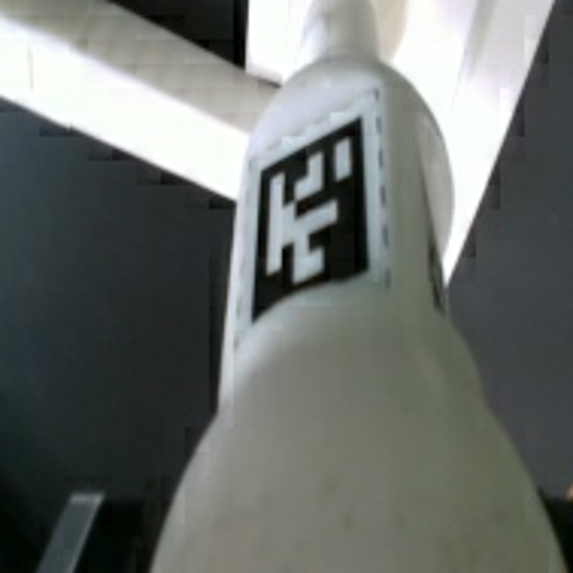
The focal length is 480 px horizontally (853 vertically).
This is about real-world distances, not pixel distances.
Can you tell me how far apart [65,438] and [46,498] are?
0.043 m

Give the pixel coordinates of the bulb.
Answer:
[331,338]

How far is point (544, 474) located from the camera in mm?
316

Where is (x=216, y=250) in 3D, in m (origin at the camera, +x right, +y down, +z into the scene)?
(-0.037, -0.011, 0.259)

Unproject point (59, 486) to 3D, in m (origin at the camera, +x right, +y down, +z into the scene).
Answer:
(-0.155, 0.077, 0.338)

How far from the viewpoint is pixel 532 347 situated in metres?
0.275

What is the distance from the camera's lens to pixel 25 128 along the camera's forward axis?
237 millimetres

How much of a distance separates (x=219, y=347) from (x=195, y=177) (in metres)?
0.094

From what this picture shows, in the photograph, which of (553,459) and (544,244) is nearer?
(544,244)

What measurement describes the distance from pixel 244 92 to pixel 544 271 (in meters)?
0.171

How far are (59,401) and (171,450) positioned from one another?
0.070m

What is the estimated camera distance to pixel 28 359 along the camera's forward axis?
294mm

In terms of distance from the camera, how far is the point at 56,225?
0.844 feet

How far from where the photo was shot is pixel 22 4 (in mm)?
191

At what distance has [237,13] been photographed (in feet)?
0.696

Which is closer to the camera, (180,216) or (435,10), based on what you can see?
(435,10)

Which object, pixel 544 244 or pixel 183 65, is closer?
pixel 183 65

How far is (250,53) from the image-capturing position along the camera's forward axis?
8.31 inches
